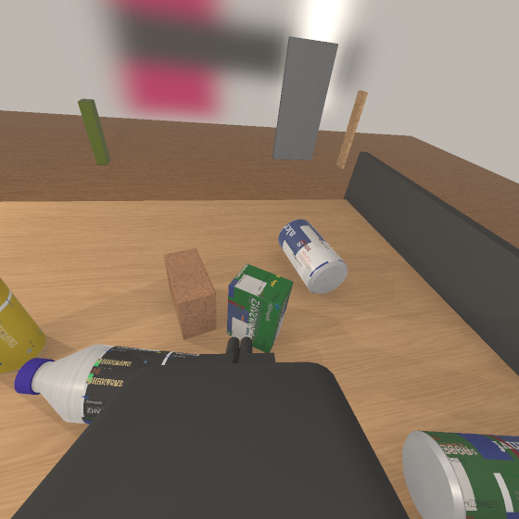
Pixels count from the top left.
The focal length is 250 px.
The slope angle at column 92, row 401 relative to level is 48 degrees.
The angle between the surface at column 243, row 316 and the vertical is 0 degrees.
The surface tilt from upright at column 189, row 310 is 0 degrees.
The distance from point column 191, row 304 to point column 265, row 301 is 8.3 centimeters.
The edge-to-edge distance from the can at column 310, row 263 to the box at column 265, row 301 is 7.2 centimeters.
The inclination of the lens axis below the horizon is 40 degrees.
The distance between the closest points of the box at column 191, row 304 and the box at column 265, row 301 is 1.5 centimeters.
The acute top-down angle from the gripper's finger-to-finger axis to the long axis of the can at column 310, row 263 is 72 degrees.
